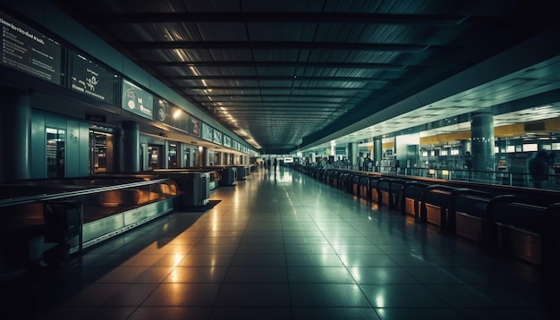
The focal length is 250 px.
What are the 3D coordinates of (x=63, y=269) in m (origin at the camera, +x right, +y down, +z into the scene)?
(-3.21, 1.62, 3.63)

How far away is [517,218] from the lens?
4246 mm

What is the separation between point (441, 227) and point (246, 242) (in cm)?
479

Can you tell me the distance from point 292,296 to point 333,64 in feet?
25.8

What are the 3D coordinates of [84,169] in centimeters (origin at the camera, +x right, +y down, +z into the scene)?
(-732, 35, 919)

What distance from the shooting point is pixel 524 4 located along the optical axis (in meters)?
5.36

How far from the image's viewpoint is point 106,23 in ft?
18.9

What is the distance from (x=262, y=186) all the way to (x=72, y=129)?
33.9ft

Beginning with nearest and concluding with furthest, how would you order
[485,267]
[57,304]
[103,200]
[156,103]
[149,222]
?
[57,304] < [485,267] < [149,222] < [103,200] < [156,103]

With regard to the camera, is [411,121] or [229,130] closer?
[411,121]

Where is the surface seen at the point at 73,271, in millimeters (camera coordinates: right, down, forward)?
(-2998, 1619, 3568)

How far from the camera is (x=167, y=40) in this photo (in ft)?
23.0

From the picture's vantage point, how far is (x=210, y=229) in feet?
19.3

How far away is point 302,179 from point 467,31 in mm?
17472

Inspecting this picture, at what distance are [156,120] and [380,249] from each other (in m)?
9.03

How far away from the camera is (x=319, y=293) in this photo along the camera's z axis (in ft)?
9.67

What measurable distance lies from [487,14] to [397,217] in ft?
17.9

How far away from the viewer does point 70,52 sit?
5145 millimetres

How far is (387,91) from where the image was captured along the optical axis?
41.2ft

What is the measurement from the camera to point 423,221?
21.8 feet

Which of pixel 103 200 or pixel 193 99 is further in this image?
pixel 193 99

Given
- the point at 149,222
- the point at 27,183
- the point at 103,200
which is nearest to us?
the point at 27,183

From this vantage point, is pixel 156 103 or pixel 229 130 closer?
pixel 156 103
